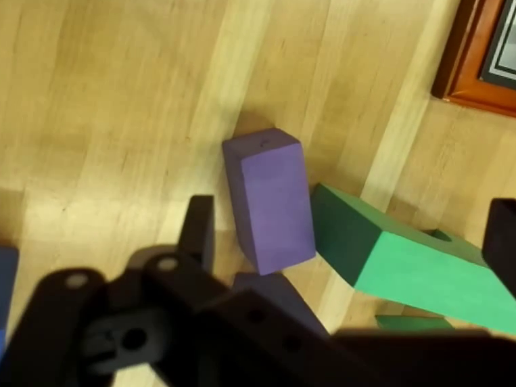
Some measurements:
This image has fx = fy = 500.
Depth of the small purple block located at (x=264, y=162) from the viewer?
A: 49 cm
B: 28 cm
B
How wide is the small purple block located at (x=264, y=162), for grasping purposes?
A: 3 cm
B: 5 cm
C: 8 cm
B
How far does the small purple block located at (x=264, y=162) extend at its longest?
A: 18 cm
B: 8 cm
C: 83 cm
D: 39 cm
B
